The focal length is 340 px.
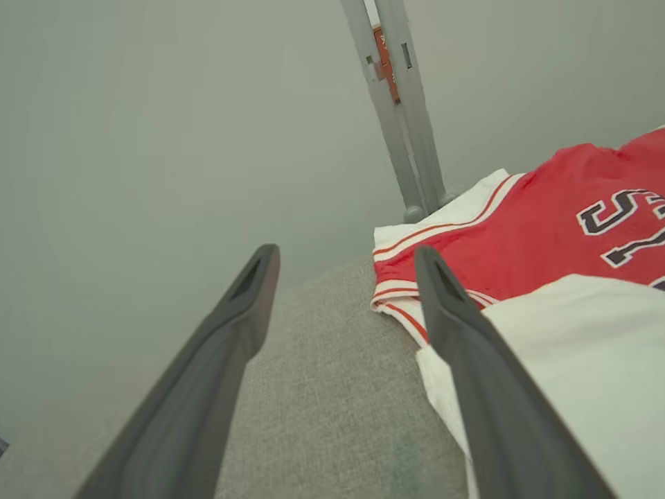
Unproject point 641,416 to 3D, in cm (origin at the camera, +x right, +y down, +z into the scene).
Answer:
(12.2, 6.7, 12.9)

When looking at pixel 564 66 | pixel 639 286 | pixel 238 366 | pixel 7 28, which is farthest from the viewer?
pixel 564 66

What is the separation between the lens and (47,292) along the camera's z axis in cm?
57.5

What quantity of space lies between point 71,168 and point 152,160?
11.9cm

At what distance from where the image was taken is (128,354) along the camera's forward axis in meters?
0.659

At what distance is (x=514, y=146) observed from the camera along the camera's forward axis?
0.585 m

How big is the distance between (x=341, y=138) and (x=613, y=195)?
15.41 inches

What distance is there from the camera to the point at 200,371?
0.066 m

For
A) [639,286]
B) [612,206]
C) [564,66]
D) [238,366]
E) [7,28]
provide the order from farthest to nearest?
[564,66] → [7,28] → [612,206] → [639,286] → [238,366]

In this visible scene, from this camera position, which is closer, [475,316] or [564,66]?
[475,316]

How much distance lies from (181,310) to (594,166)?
0.642 meters

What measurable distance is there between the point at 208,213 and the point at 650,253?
21.34 inches

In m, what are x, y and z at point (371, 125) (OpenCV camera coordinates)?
(0.063, -0.201, 0.539)

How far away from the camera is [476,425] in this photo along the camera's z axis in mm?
68

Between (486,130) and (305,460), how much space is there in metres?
0.570

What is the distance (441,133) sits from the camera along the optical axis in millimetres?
554

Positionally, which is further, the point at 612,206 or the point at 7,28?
the point at 7,28

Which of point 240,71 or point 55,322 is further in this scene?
point 55,322

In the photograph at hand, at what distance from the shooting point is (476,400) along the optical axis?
0.068 meters

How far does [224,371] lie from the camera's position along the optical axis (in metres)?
0.070

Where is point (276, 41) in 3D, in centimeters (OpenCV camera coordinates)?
(-7.9, -29.4, 46.5)

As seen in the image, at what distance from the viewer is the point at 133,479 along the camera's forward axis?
0.051m

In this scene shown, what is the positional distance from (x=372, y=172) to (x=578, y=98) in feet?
1.252
